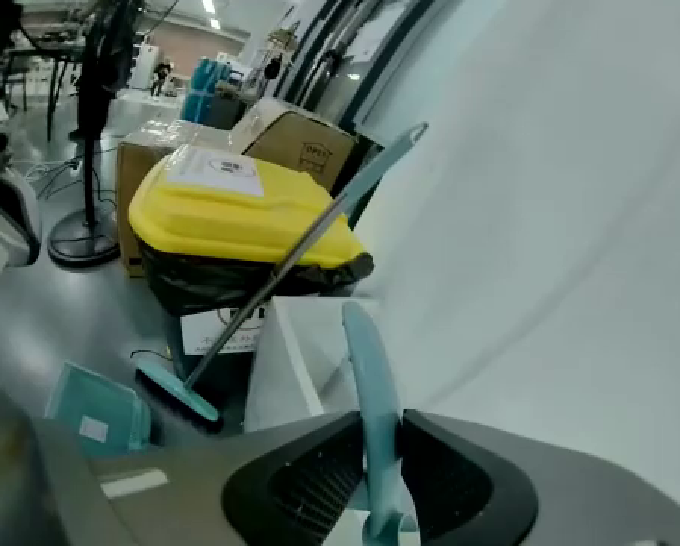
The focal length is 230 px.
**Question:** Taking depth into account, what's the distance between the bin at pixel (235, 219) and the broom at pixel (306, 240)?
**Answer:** about 10.5 cm

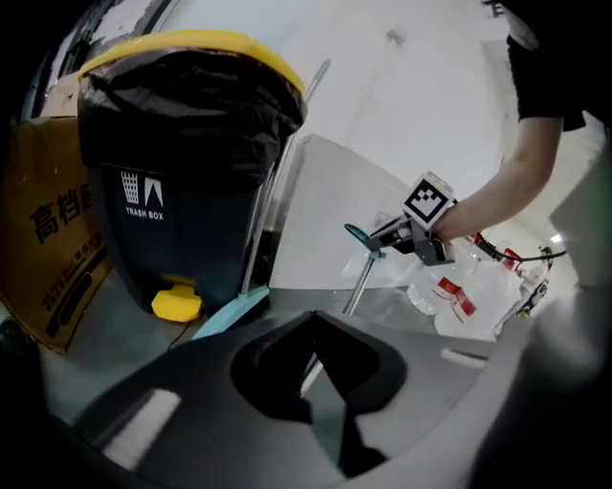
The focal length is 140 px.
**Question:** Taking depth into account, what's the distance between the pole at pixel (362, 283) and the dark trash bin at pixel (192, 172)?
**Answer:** about 33.4 cm

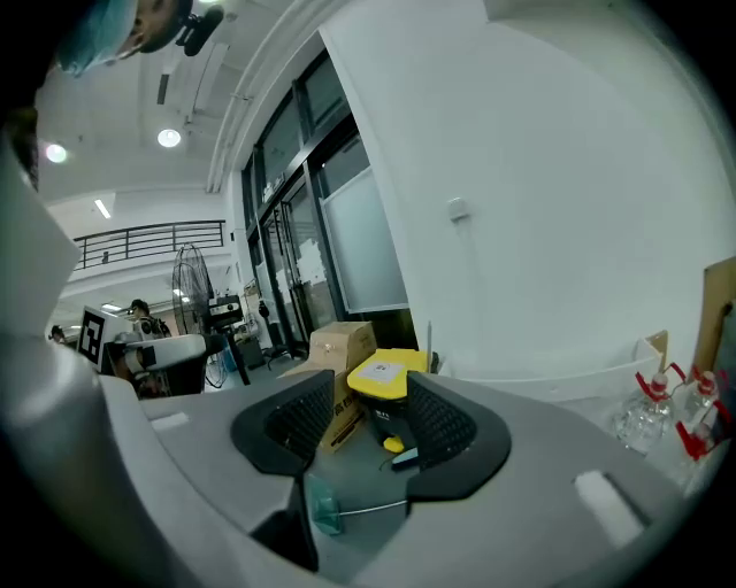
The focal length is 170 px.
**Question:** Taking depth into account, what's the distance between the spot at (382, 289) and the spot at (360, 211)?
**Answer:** about 71.1 cm

